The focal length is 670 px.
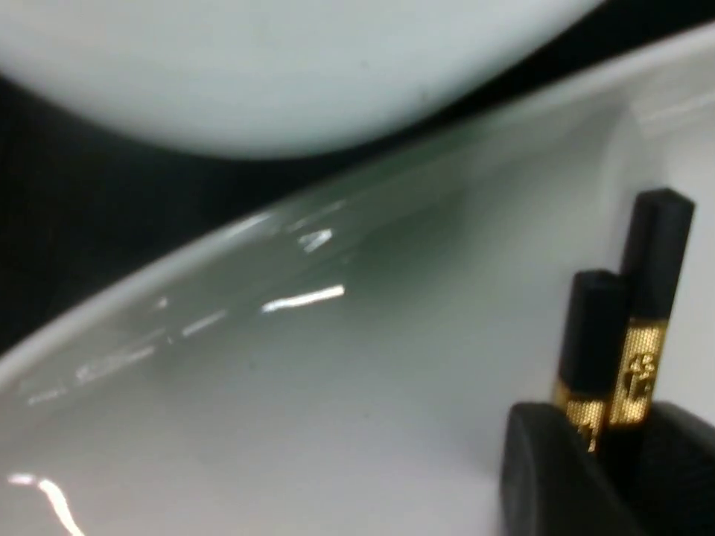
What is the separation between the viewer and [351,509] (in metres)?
0.12

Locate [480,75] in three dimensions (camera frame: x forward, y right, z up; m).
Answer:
(0.086, 0.015, 0.024)

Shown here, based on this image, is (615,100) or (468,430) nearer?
(615,100)

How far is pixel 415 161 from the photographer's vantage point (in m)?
0.10

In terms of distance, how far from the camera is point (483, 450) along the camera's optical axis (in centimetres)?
12.3

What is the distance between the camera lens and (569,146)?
0.326 feet

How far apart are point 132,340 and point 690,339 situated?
3.65 inches

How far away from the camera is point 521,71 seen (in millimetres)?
95

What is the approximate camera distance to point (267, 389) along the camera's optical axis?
0.361 feet

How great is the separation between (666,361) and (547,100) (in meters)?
0.06

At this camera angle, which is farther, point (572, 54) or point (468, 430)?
point (468, 430)

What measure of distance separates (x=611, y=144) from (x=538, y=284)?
2.4 cm

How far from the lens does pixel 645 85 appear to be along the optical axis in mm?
94

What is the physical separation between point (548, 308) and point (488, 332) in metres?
0.01

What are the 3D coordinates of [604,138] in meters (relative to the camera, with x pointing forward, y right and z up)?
(0.100, 0.036, 0.019)

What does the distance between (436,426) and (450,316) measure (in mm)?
22

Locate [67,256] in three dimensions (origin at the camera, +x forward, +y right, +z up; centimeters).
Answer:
(10.3, -4.4, 0.2)

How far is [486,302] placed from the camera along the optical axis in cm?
11.0

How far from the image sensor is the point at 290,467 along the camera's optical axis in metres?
0.12

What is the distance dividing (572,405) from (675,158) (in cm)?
4.0

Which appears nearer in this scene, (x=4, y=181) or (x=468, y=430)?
(x=4, y=181)
